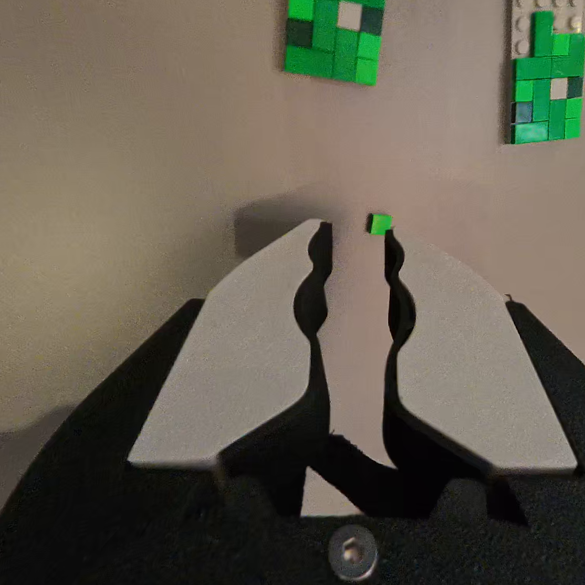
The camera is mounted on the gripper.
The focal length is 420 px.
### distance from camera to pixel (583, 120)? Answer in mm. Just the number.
160

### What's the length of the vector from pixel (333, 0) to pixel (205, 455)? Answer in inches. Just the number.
5.4

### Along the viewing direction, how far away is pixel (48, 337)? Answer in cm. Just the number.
16.3

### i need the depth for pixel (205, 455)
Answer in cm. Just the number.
6.8

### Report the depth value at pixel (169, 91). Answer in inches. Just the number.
5.5

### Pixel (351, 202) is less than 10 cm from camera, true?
No

